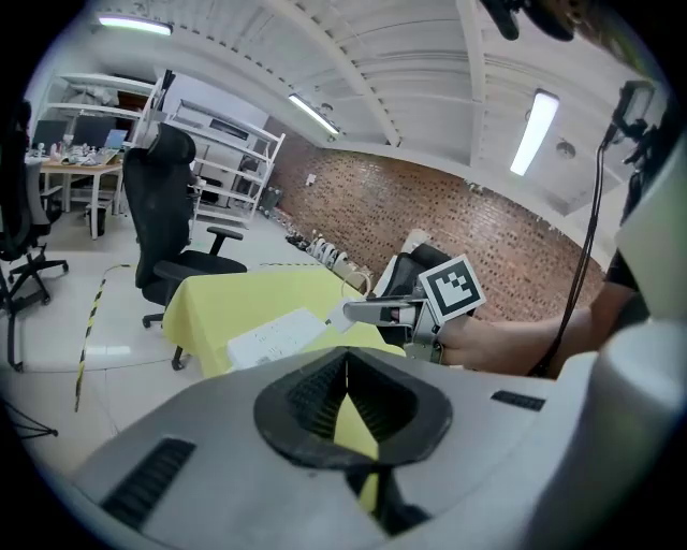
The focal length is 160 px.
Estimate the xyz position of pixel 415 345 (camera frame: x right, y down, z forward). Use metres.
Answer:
(0.097, 0.103, 0.197)

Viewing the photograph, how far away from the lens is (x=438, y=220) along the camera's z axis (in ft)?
7.405

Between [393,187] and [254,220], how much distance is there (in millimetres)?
3196

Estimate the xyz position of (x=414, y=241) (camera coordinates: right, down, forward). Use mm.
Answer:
(1037, -415, 2252)

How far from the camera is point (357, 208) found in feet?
10.027

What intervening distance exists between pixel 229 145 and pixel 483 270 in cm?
450.9

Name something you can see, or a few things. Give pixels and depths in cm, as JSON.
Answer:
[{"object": "strip", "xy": [278, 335], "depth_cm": 29.9}]

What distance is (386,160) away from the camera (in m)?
2.713

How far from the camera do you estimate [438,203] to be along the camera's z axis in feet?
7.374

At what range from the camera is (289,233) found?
389.6cm

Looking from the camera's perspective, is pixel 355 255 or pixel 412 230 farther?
pixel 355 255

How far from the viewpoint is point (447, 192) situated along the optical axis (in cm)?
216.7

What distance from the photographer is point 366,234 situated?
9.674ft

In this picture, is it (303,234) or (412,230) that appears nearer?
(412,230)

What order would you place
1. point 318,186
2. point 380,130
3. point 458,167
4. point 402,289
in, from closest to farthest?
point 402,289 < point 458,167 < point 380,130 < point 318,186

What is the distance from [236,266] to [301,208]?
11.122 feet

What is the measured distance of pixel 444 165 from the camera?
2139 mm

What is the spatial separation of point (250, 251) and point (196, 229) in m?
0.981
